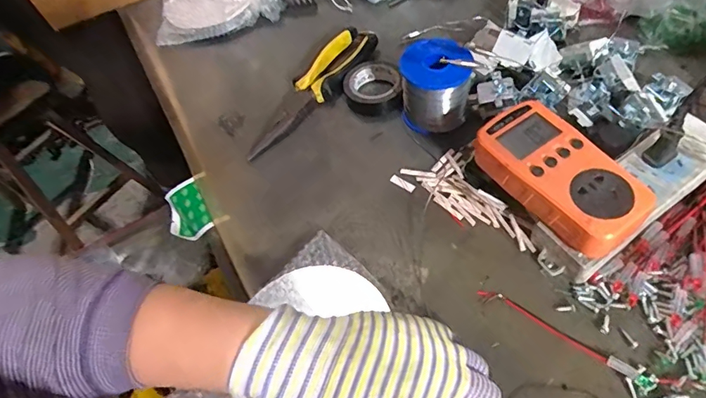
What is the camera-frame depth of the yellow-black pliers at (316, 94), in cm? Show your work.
Edges: (366, 31), (252, 160)
True size parallel to the image plane: about 17.7 cm
Size in the image = sqrt((366 - 252)^2 + (160 - 31)^2) = 172 px
Focal length: about 460 px
Depth = focal length * true size / size in the image = 460 * 17.7 / 172 = 47.3 cm
